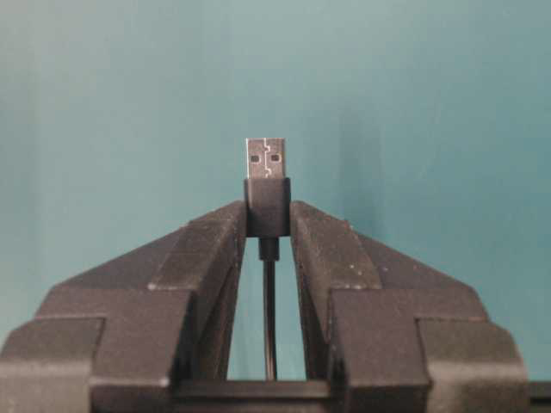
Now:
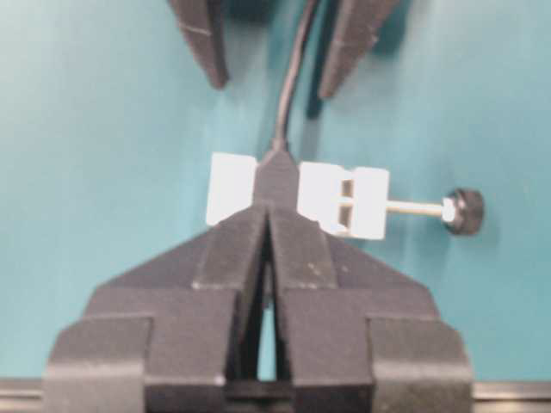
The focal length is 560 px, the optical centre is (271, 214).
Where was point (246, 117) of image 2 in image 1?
out of view
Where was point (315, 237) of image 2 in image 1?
moved
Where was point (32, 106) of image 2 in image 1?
out of view
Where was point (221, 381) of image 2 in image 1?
on the gripper
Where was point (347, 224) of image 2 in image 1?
out of view
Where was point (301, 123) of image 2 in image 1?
out of view
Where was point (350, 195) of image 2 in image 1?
out of view
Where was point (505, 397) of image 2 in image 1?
on the gripper
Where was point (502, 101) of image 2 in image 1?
out of view
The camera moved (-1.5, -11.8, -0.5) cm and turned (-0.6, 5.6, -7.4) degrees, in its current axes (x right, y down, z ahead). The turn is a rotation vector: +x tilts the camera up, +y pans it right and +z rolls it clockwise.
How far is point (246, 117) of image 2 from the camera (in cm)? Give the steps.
In image 1: out of view, so can't triangulate
Depth by eye ≈ 24.7 cm
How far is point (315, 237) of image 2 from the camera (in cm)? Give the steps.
In image 1: it moved, so can't triangulate
Depth by eye ≈ 11.2 cm
